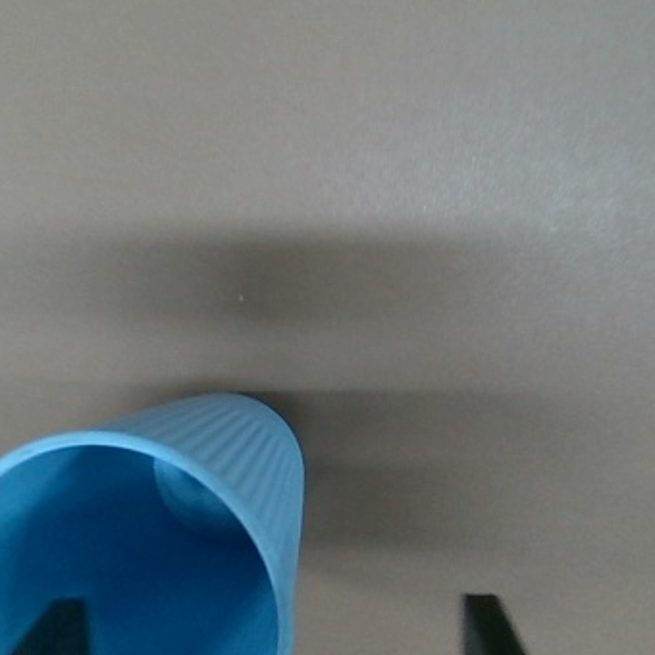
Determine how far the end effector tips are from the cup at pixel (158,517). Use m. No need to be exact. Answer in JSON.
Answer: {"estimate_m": 0.12}
